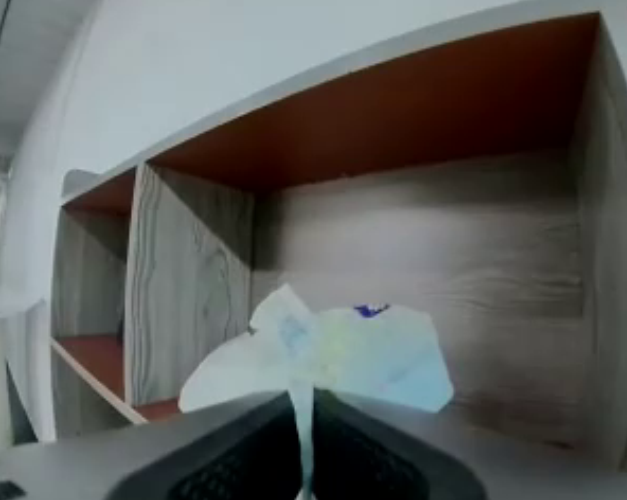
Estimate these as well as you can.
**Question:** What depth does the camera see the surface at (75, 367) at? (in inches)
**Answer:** I'd estimate 12.5 inches.

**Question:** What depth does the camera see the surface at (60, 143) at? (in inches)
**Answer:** I'd estimate 44.1 inches.

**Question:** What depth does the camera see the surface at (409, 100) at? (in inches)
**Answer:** I'd estimate 6.1 inches.

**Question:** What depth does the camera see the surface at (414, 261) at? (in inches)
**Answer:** I'd estimate 9.6 inches.

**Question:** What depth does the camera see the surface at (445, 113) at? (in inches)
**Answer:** I'd estimate 6.4 inches.

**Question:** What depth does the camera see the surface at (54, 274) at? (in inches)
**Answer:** I'd estimate 16.2 inches.

